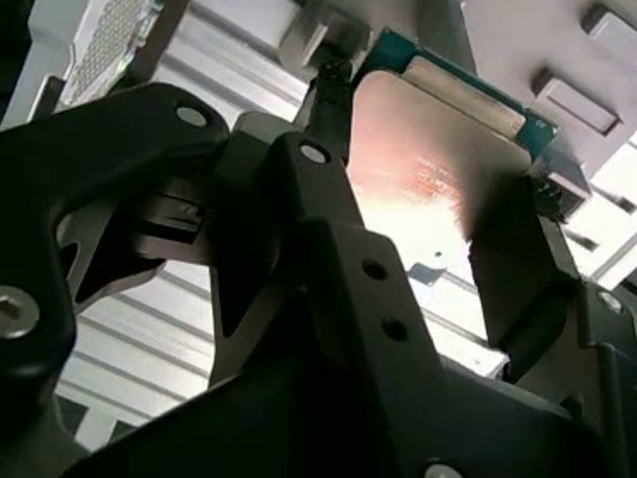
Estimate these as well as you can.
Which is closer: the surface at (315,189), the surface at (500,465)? the surface at (500,465)
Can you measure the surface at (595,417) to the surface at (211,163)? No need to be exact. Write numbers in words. seven centimetres
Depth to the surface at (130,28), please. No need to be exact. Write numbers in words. thirty-five centimetres
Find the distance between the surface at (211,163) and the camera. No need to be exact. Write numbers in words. eleven centimetres
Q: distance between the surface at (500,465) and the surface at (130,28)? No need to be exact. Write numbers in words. thirty-two centimetres
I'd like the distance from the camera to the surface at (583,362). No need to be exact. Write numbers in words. ten centimetres
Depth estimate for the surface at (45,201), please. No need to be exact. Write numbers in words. eight centimetres
